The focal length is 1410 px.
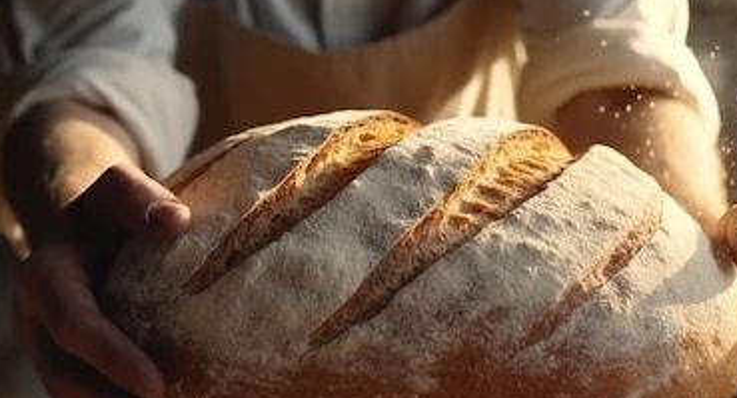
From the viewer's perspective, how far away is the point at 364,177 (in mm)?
683

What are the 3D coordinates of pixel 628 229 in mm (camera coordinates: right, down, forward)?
(124, 14, 672)

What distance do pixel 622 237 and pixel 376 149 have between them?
0.43 ft

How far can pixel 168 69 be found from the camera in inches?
33.5

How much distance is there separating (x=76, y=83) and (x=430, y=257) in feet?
0.95

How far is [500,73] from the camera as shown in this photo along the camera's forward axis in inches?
31.9

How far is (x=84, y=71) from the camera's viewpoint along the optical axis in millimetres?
849

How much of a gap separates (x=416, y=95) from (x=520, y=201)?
0.44 feet

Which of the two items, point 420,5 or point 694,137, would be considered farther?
point 420,5

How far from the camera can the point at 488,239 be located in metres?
0.66

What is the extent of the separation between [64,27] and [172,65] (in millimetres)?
111

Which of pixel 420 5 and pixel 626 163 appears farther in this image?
pixel 420 5

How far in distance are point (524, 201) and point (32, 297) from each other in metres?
0.24

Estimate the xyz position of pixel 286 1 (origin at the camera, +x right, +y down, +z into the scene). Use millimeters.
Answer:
(-50, -122, 872)

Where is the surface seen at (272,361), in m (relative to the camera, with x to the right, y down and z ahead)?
(-0.04, 0.07, 0.65)

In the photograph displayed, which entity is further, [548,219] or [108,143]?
[108,143]

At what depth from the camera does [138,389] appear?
0.66 meters

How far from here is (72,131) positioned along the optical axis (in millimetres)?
803

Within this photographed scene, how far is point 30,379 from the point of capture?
38.4 inches

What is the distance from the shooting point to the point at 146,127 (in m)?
0.81

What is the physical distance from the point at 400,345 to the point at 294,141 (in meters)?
0.12
